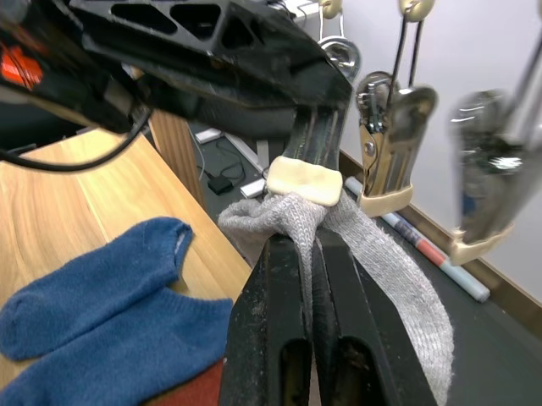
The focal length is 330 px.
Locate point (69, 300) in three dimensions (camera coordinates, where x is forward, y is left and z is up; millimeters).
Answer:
(282, 174, -86)

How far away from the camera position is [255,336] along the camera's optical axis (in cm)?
6.1

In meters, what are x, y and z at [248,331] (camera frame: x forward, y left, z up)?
(0.062, 0.004, -0.025)

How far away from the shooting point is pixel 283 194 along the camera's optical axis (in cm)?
9.8

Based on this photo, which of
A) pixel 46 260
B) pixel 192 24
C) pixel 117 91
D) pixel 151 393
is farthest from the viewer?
pixel 46 260

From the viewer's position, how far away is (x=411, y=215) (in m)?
1.148

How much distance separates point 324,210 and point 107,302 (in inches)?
10.19

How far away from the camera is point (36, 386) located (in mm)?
233

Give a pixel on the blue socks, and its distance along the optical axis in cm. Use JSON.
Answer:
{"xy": [111, 296], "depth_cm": 28.7}

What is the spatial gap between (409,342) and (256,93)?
0.254ft

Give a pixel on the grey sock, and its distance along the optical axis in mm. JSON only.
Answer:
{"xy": [373, 245], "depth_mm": 103}

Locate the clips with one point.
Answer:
(389, 127)

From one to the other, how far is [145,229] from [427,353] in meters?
0.305

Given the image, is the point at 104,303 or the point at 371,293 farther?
the point at 104,303

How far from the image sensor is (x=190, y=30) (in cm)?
9.0

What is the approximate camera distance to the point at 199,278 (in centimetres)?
30.9

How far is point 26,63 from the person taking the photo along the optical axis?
105mm

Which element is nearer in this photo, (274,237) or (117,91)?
(274,237)

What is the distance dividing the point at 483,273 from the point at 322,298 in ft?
3.751

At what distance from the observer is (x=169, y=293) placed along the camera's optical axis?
0.290 m
